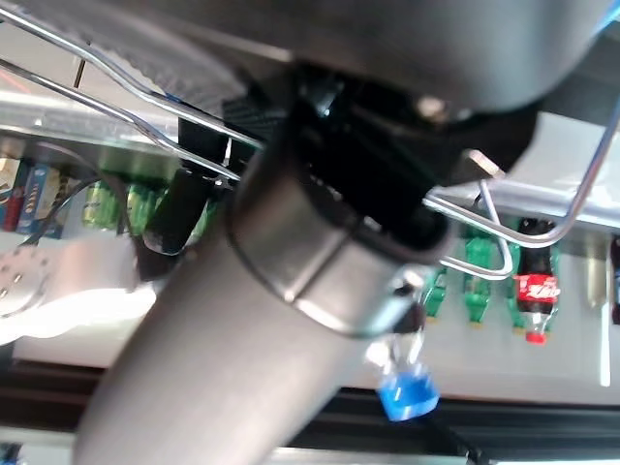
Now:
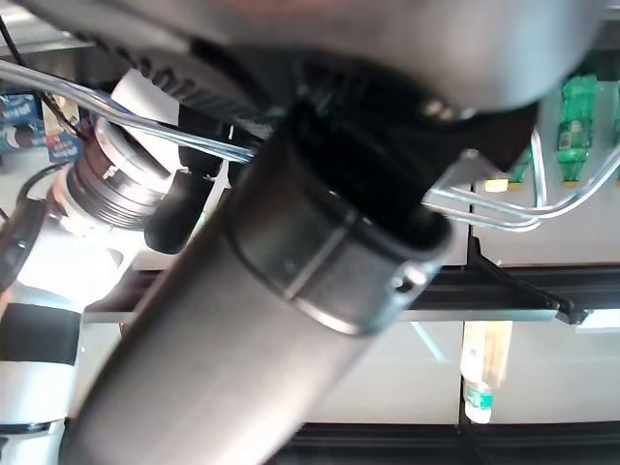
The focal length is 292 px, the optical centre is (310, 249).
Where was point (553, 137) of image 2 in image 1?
[461, 281]
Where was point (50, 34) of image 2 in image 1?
[11, 116]
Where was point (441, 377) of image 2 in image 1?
out of view
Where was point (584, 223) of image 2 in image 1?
[488, 359]
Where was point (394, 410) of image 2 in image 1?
out of view
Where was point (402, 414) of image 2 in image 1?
out of view
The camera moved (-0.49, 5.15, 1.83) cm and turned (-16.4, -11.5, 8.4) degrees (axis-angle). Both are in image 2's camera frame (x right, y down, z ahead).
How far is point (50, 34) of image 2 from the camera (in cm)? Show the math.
Match in image 1: (11, 116)
Lens distortion: too large to triangulate
Depth ≈ 37.9 cm
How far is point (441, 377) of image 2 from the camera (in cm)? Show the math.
Match in image 1: out of view, so can't triangulate
Depth ≈ 73.0 cm
